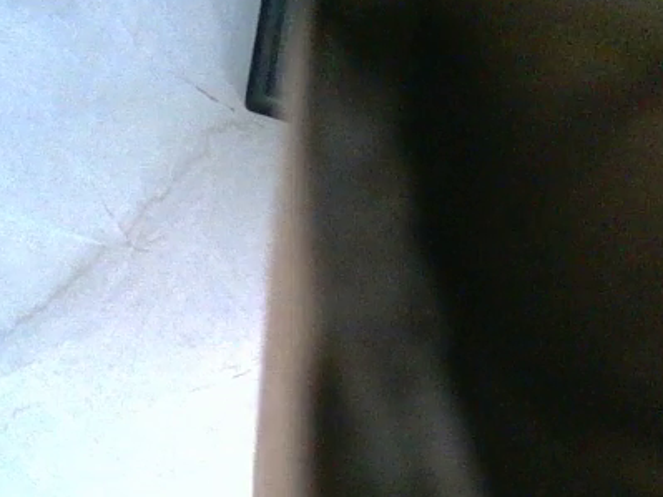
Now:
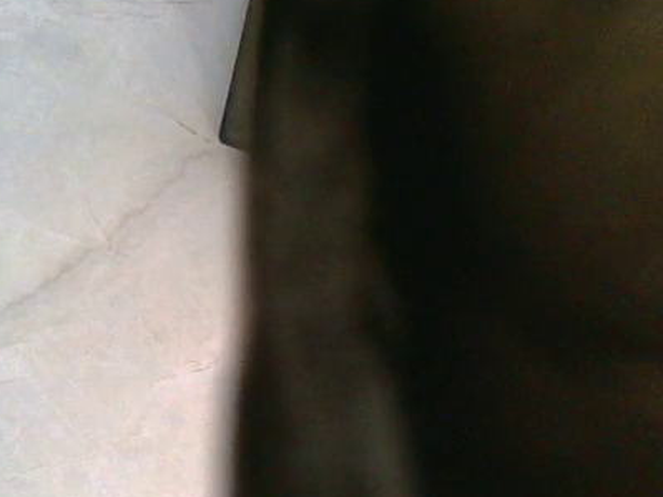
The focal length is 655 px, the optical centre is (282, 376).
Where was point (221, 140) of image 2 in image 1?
[248, 107]
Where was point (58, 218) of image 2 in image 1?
[66, 213]
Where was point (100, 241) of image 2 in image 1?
[117, 237]
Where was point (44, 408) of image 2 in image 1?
[67, 434]
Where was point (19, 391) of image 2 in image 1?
[38, 418]
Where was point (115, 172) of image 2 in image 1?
[128, 153]
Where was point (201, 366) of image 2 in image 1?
[240, 371]
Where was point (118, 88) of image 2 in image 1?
[124, 51]
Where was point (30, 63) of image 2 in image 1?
[17, 26]
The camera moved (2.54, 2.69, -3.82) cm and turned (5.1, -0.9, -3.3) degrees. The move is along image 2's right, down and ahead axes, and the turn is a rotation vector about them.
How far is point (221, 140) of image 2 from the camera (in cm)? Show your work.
Same point in image 1: (248, 107)
Lens distortion: small
Corrected for the turn = (248, 107) rotated by (-5.1, 0.9, 3.3) degrees = (273, 172)
Disparity in x = 273 − 221 = 52 px
Pixels from centre = 273 − 282 = -9 px
Depth = (focal length × move right − pixels from centre × move ahead) ÷ disparity = (655 × 2.54 − (-9) × (-3.82)) ÷ 52 = (1663.7 − 34.38) ÷ 52 = 1629.32 ÷ 52 = 31.3 cm
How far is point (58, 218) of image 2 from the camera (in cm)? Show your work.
Same point in image 1: (66, 213)
Lens distortion: small
Corrected for the turn = (66, 213) rotated by (-5.1, 0.9, 3.3) degrees = (89, 263)
Disparity in y = 263 − 218 = 45 px
Pixels from centre = 263 − 376 = -113 px
Depth = (focal length × move down − pixels from centre × move ahead) ÷ disparity = (655 × 2.69 − (-113) × (-3.82)) ÷ 45 = (1761.95 − 431.66) ÷ 45 = 1330.29 ÷ 45 = 29.6 cm
